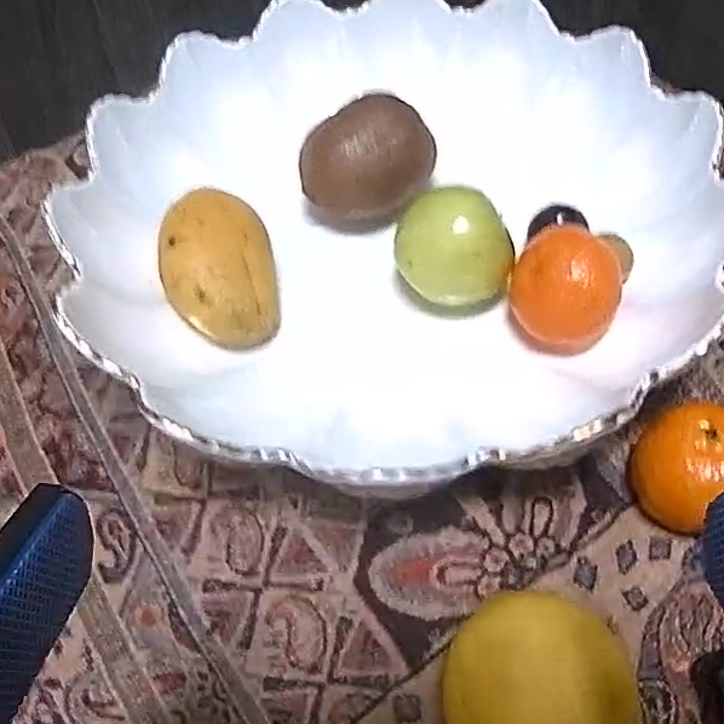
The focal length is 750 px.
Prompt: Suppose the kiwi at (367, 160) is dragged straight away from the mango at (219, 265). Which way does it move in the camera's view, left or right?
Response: Right

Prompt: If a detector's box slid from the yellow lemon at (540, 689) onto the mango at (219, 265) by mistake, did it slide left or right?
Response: Left

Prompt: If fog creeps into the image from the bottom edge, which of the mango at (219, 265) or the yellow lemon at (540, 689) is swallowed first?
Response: The yellow lemon

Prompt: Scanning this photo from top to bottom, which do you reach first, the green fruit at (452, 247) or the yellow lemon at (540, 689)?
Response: The green fruit

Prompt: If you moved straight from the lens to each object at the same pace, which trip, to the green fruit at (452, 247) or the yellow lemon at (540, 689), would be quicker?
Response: The yellow lemon

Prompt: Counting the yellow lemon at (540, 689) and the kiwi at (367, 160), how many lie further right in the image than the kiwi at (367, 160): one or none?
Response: One

